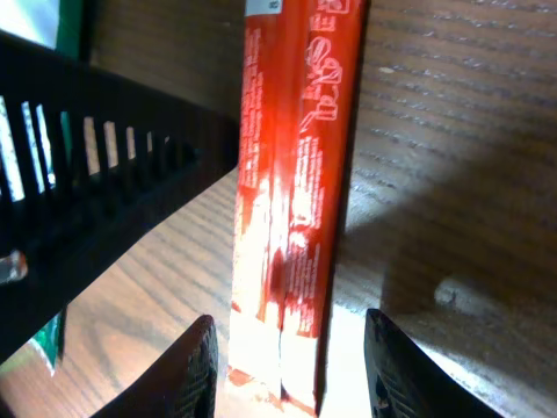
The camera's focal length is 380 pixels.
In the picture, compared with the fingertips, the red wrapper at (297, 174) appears higher.
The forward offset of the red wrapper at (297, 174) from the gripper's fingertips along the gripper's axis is 18 mm.
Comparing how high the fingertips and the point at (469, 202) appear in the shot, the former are lower.
